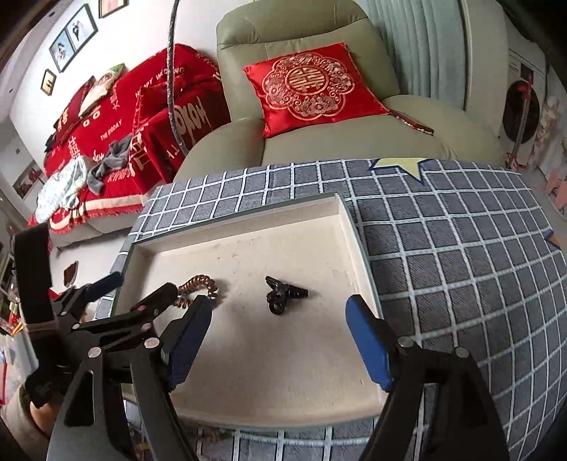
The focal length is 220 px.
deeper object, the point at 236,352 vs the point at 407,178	the point at 407,178
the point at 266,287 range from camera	8.4 inches
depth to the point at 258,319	7.7 inches
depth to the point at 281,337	7.1 inches
